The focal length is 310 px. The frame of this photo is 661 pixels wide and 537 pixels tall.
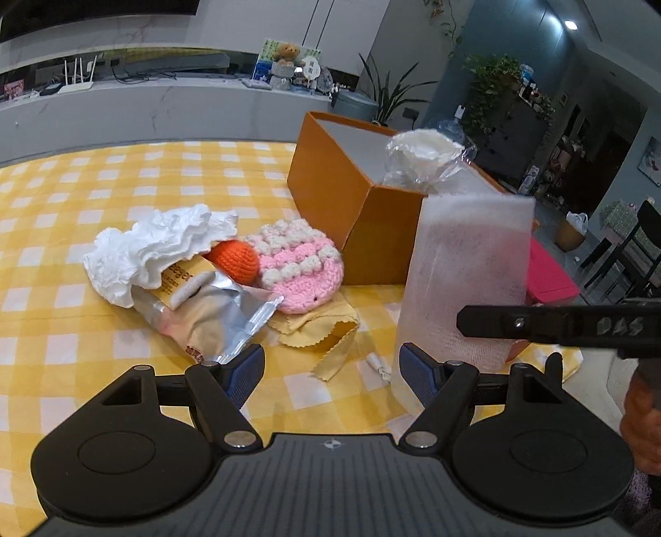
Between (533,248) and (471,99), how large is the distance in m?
2.777

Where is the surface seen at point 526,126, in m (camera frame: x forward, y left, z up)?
(2.495, -2.053, 1.579)

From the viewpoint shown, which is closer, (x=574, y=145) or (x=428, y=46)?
(x=428, y=46)

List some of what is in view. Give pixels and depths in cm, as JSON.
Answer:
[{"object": "crumpled white cloth", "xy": [153, 244], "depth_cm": 18.9}, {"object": "yellow wipe", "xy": [326, 331], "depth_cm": 24.1}, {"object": "open orange box", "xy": [351, 198], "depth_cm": 26.8}, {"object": "foil snack bag", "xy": [207, 314], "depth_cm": 20.0}, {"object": "orange knitted ball", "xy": [234, 256], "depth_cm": 23.6}]

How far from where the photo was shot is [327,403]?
0.218 meters

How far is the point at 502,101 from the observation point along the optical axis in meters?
2.161

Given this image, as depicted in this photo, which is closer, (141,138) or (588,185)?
(141,138)

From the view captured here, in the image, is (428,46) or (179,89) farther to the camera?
(428,46)

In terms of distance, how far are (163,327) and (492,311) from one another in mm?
209

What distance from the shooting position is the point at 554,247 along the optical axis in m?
2.093

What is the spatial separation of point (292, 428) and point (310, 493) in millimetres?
164

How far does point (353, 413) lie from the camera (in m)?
0.218

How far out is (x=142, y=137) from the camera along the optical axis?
4.188ft

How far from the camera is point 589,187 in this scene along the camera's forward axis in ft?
12.845

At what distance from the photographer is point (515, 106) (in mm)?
2219

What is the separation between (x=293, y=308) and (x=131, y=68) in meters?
1.832

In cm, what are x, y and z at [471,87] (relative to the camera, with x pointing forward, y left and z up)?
(223.7, -127.5, 173.2)

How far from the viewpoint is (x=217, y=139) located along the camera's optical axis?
1.521 meters
